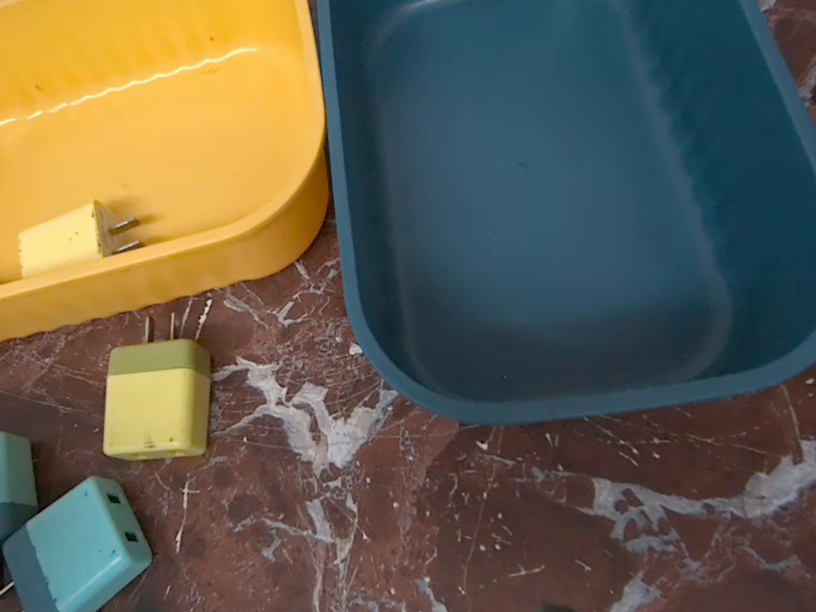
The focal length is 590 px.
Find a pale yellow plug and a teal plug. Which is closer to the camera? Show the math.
Pale yellow plug: at (74, 238), depth ≈ 28.9 cm
Teal plug: at (80, 554), depth ≈ 23.9 cm
Comparison: 23.9 < 28.9
Closer to the camera: teal plug
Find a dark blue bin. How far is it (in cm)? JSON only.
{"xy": [601, 250], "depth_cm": 26.2}
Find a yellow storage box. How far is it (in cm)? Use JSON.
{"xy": [133, 92], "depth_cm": 35.1}
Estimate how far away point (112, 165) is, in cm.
33.5
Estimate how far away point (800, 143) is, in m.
0.199
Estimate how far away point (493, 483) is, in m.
0.243
